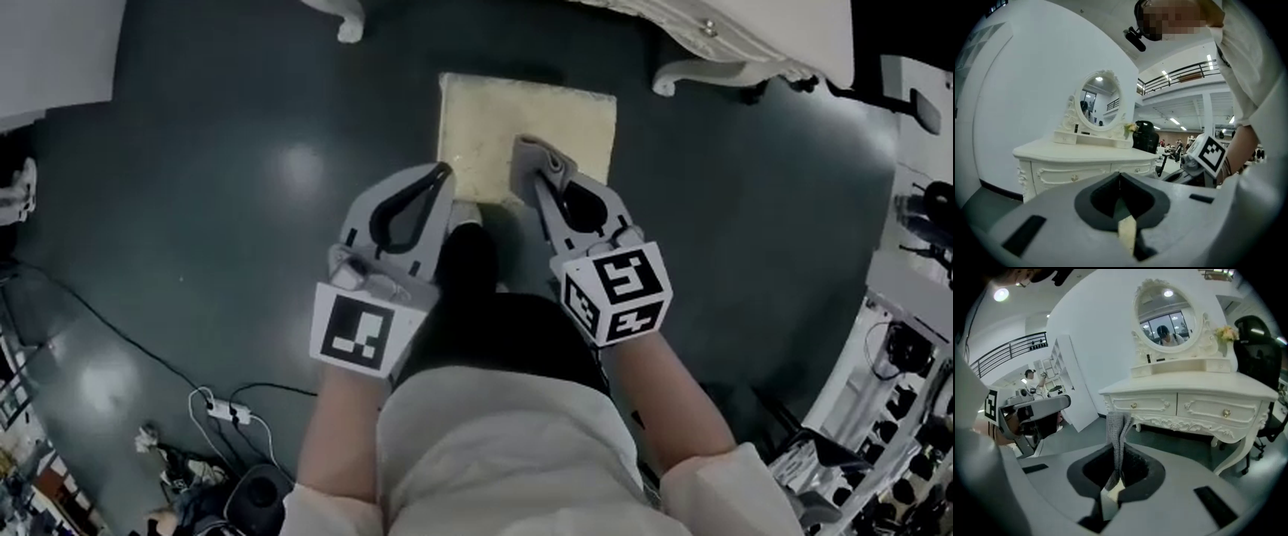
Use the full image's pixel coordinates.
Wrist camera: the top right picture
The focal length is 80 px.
1. Which is farther away in this picture, point (1121, 66) or point (1176, 98)?
Point (1176, 98).
2. distance point (1120, 151) and point (1158, 110)
Measure in millimeters.
3975mm.
3. Which of point (1105, 112) or point (1089, 171) is the shorter distance from the camera?
Point (1089, 171).
4. Which lies at the greater depth: point (1125, 97) or point (1158, 110)?
Point (1158, 110).
5. what depth is point (1120, 151) at
Measure in millimeters.
643mm.
6. What's the 3D distance point (1105, 112) to point (1125, 97)? Measure in millimeters.
323mm.
